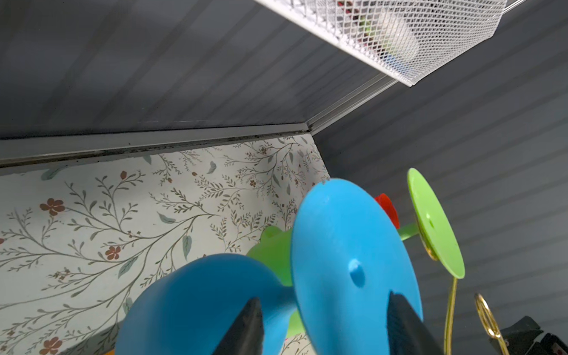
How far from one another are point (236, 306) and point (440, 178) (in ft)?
2.355

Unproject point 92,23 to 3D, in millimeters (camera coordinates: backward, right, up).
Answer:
(-253, -156, 121)

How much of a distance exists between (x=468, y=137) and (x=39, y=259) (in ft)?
2.613

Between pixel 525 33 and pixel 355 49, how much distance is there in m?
0.681

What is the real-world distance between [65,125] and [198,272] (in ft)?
1.064

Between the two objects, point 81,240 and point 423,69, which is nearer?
point 423,69

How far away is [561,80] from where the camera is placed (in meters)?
0.534

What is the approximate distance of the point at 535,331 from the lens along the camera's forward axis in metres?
0.355

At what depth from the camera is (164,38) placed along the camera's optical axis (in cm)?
29.9

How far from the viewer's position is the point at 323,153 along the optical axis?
2.969 feet

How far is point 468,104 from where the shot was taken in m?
0.647

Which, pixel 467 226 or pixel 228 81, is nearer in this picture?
pixel 228 81

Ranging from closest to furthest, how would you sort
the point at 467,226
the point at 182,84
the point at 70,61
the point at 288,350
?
1. the point at 70,61
2. the point at 182,84
3. the point at 288,350
4. the point at 467,226

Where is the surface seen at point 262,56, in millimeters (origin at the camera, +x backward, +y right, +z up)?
(-408, -29, 164)

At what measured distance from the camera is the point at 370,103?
789mm

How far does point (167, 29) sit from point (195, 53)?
2.14 inches

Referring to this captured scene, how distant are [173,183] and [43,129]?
15.7 cm

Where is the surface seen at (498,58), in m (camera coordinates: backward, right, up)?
(-0.594, 0.510, 0.264)

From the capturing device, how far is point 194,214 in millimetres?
467

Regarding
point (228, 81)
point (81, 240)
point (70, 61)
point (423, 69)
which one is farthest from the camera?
point (228, 81)

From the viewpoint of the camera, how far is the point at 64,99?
0.334 meters

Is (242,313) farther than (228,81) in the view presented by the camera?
No

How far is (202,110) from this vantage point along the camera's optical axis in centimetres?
50.1
